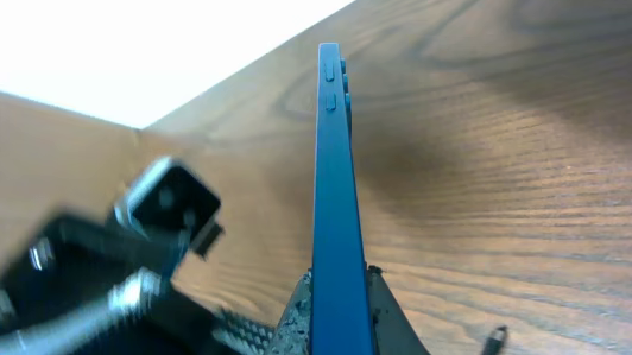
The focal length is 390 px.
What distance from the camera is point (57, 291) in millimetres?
132

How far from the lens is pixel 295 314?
2.83 inches

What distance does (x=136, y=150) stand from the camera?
85.8 centimetres

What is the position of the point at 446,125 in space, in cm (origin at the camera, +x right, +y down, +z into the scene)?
(11.0, -4.4, 32.2)

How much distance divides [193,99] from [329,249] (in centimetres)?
67.6

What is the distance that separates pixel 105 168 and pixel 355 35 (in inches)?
25.13

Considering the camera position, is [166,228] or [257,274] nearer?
[166,228]

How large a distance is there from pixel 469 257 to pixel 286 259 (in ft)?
0.682

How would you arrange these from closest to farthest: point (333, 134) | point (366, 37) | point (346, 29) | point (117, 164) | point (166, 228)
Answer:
point (333, 134) < point (166, 228) < point (366, 37) < point (346, 29) < point (117, 164)

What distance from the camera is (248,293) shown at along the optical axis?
465 mm

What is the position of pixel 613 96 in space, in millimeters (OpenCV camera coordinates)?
(192, -52, 239)

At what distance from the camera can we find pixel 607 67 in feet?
0.803

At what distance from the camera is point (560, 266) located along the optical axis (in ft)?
0.792

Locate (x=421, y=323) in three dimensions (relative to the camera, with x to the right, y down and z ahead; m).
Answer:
(0.083, 0.115, 0.301)

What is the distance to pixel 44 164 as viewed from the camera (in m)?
0.743

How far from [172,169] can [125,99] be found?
605mm

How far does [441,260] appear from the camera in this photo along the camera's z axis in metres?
0.300

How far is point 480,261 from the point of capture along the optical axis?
27.8 cm

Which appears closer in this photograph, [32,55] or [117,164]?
[32,55]

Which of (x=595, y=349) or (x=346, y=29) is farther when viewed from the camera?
(x=346, y=29)

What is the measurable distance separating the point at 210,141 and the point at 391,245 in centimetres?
38.1

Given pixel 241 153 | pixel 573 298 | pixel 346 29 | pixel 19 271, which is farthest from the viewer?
pixel 241 153

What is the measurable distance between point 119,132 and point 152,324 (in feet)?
2.510
